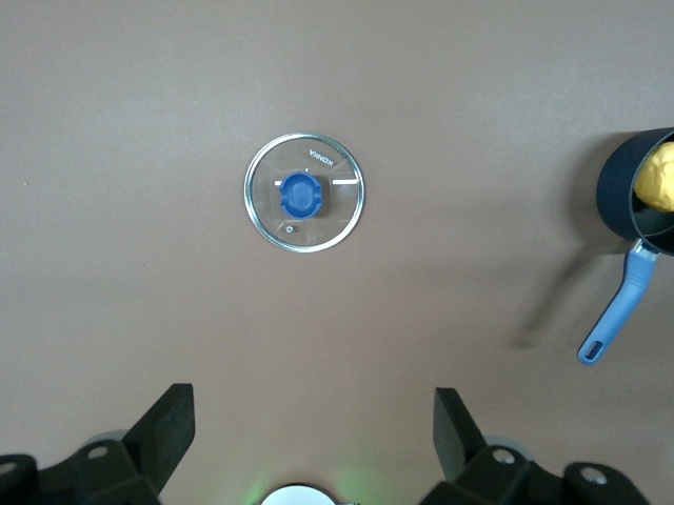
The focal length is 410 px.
Q1. Required end-effector translation to the blue knob?
A1. 43mm to the left, 119mm up, 386mm forward

